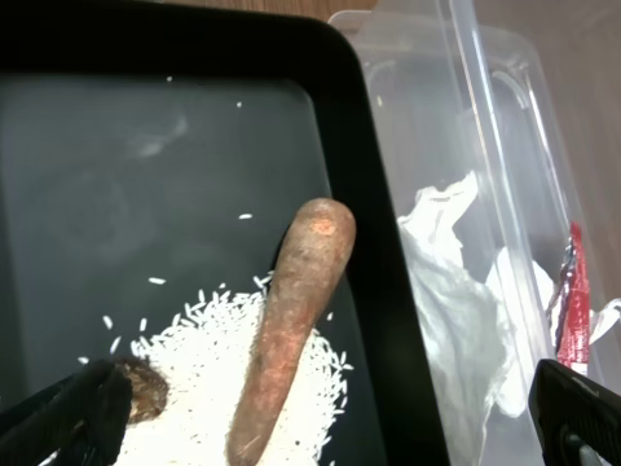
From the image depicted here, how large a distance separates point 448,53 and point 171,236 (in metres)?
0.231

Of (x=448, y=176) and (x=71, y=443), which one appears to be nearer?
(x=71, y=443)

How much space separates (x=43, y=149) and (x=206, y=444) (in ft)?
0.491

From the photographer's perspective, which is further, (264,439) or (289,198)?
(289,198)

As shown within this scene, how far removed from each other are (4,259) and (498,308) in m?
0.207

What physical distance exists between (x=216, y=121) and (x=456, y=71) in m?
0.181

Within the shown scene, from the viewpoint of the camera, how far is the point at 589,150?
0.302 metres

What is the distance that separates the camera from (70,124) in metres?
0.198

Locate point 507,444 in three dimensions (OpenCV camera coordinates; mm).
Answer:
(120, 129, 248)

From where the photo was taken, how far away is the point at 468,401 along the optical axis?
18.5 centimetres

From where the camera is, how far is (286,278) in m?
0.195

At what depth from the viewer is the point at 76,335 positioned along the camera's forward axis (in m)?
0.180

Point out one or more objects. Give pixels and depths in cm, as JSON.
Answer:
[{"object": "red-and-white wrapper", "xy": [575, 304], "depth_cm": 25.8}, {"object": "black tray", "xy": [111, 170], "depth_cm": 20.0}]

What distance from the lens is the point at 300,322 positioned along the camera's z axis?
7.49 inches

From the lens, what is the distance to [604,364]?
296 mm

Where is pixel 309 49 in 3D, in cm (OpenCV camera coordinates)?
(0.0, -10.0, 23.0)

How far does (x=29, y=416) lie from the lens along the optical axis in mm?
69

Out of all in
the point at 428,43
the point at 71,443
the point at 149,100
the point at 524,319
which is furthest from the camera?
the point at 428,43
